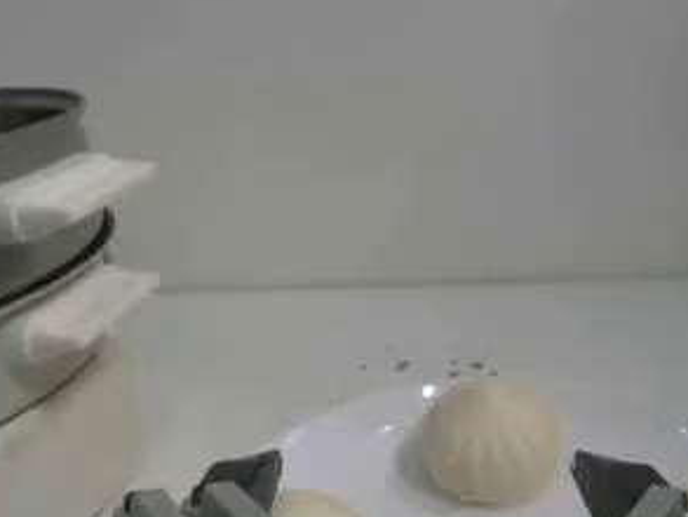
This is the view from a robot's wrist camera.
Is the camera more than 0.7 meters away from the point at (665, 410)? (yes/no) No
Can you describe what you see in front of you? A white plate holding pale, round buns sits on a light-coloured surface in front of a plain, light wall. On the left is part of a stacked pot or steamer with pale handles, and the dark tips of my gripper show along the bottom edge.
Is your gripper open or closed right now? My gripper is open, with its two fingers spread apart.
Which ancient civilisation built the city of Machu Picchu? The Inca built Machu Picchu in the 15th century.
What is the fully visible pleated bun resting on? It is resting on a white plate.
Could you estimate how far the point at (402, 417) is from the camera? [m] 0.483
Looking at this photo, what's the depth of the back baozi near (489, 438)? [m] 0.394
